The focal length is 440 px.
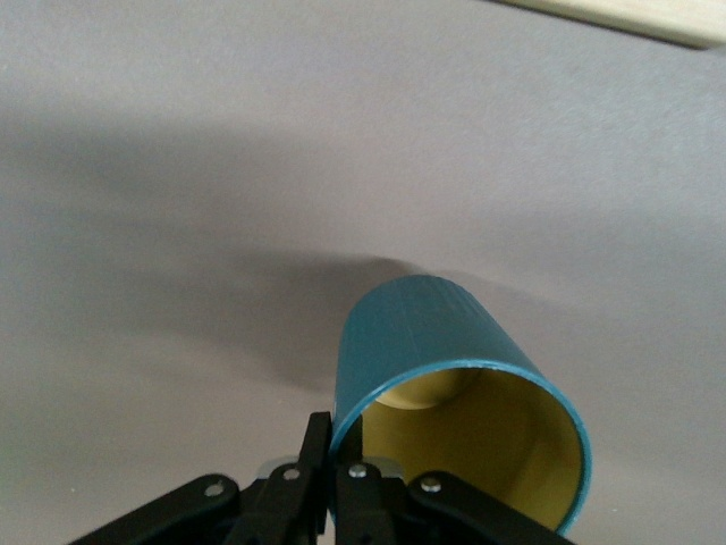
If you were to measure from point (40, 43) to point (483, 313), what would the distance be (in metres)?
0.246

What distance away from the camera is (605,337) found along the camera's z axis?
25.4 centimetres

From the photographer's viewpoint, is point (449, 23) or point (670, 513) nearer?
point (449, 23)

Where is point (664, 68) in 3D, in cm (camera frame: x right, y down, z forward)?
(14.2, -9.8, 20.7)

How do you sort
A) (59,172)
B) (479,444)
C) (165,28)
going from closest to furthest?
(479,444) → (165,28) → (59,172)

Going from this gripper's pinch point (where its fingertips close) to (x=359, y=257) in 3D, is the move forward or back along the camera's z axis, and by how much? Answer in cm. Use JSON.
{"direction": "forward", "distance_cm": 7.7}

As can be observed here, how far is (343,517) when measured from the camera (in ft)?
0.301

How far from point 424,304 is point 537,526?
8.8 centimetres

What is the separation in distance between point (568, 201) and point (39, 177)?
11.16 inches

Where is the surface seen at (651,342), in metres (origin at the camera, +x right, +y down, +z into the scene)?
(0.167, 0.040, 0.254)

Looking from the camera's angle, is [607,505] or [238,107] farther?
[607,505]

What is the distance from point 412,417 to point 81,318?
204mm

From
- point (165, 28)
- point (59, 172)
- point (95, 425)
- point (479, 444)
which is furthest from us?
point (95, 425)

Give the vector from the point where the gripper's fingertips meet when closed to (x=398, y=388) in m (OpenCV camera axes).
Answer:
(0.028, -0.001, 0.060)

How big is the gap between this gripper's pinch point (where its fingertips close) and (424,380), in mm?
71

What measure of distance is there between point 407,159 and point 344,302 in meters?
0.086

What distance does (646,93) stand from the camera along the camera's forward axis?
212 millimetres

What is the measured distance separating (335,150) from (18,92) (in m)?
0.162

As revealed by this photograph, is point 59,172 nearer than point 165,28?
No

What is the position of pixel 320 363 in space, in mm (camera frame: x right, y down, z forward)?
(-27, 54, 263)

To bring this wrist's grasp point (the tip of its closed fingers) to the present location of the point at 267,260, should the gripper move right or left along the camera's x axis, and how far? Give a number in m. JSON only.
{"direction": "left", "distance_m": 0.044}

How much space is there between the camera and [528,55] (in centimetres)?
20.6

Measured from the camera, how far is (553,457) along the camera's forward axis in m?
0.148

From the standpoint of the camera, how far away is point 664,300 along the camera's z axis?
0.804ft

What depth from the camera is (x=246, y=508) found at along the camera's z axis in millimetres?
109

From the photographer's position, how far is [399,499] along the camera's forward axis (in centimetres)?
11.2

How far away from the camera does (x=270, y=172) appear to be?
22.8 centimetres
